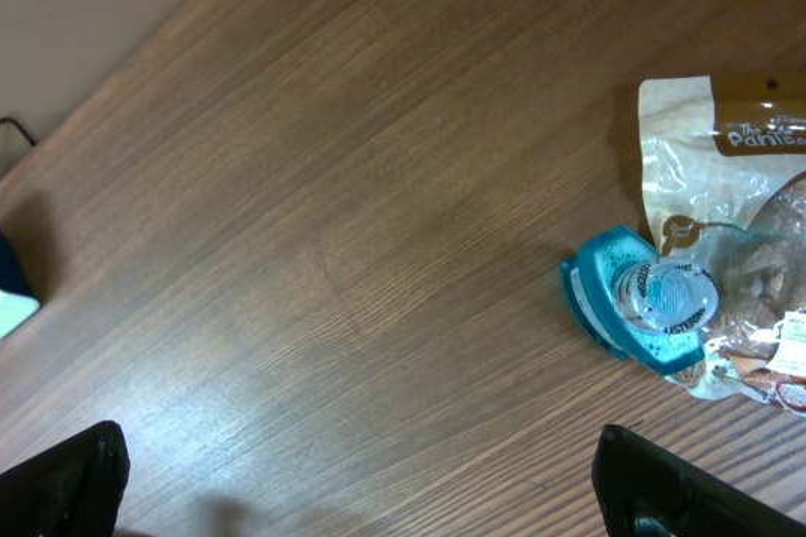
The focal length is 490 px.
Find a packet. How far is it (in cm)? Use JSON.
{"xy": [743, 159], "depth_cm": 31.1}
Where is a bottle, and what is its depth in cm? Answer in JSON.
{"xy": [640, 294], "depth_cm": 19.5}
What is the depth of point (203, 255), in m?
0.457
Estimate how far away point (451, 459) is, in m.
0.376
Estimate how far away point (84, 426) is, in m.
0.480
